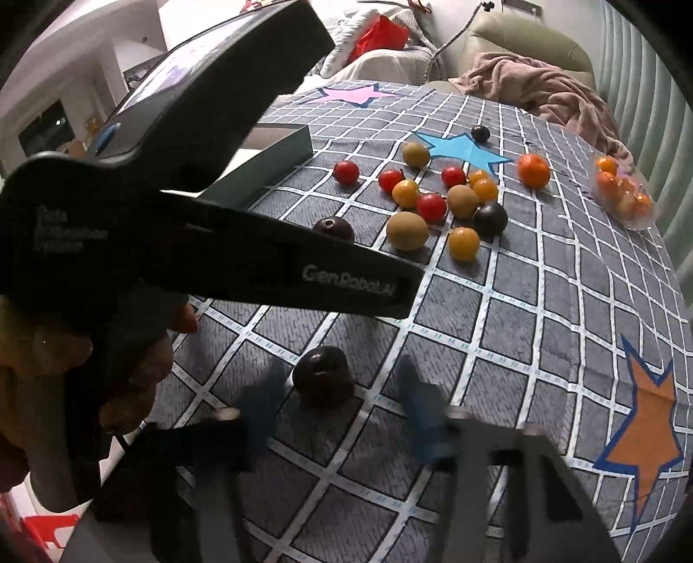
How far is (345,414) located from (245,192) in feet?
0.627

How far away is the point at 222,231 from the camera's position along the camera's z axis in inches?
2.14

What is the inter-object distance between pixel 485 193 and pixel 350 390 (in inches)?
7.21

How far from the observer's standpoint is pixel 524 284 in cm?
14.4

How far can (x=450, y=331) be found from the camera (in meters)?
0.131

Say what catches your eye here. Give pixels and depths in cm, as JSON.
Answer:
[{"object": "dark plum", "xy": [322, 381], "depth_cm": 10.5}]

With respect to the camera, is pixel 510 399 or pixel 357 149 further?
pixel 357 149

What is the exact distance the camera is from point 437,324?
5.31 inches

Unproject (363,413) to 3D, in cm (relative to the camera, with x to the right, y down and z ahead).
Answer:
(1.1, 5.4, 11.4)

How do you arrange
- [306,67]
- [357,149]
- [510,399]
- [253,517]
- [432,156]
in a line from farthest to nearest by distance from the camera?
[357,149] → [432,156] → [510,399] → [253,517] → [306,67]

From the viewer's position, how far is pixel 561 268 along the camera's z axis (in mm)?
147

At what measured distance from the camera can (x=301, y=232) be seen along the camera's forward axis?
0.065m

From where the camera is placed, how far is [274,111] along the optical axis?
39.9 cm

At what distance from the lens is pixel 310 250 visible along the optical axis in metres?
0.069

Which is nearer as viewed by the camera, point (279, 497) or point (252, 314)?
point (279, 497)

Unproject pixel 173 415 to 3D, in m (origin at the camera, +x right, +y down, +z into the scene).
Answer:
(-0.091, 0.066, 0.115)

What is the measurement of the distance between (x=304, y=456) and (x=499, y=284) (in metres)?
0.146

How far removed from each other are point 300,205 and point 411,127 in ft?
0.720
